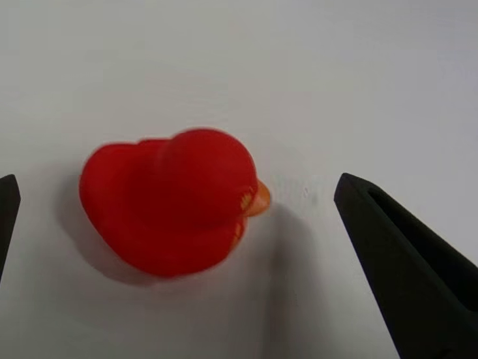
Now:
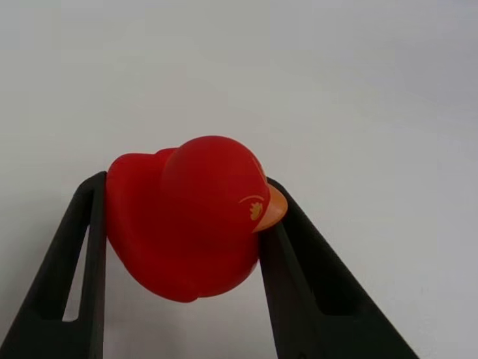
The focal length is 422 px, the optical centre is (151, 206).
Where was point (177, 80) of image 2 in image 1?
out of view
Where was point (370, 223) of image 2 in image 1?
[366, 154]
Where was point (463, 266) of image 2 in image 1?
[473, 199]
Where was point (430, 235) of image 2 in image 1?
[435, 166]
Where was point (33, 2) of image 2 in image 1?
out of view
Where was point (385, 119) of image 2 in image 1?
[377, 40]
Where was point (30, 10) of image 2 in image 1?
out of view
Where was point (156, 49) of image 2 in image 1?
out of view
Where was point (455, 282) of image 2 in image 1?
[465, 216]
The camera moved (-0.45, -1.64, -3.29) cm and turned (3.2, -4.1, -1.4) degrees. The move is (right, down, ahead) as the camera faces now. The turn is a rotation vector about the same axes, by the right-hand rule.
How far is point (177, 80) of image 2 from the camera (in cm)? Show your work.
In image 1: out of view, so can't triangulate
Depth ≈ 23.8 cm
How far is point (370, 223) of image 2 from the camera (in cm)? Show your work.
In image 1: (366, 154)
Lens distortion: small
Without the rotation = (366, 154) rotated by (-3.2, 4.1, 1.4) degrees = (405, 182)
Disparity in y = 182 − 223 = -41 px
Pixels from centre = 182 − 206 = -24 px
Depth = (focal length × move down − pixels from centre × move ahead) ÷ disparity = (422 × (-1.64) − (-24) × (-3.29)) ÷ (-41) = (-692.08 − 78.96) ÷ (-41) = -771.04 ÷ (-41) = 18.8 cm
